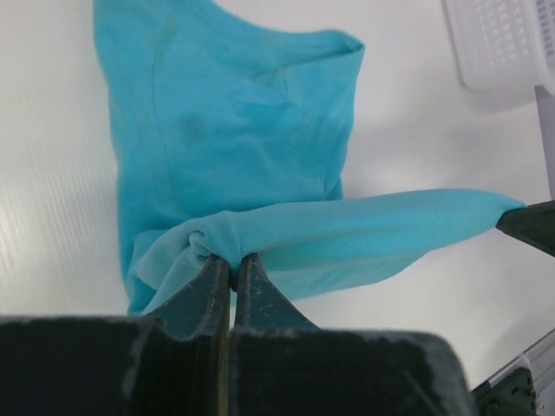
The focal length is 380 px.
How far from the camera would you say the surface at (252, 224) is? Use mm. 144 mm
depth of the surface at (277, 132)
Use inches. 13.4 in
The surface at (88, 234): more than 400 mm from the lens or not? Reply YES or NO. NO
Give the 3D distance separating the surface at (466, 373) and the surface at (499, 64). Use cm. 36.9 cm
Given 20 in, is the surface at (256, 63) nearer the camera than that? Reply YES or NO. YES
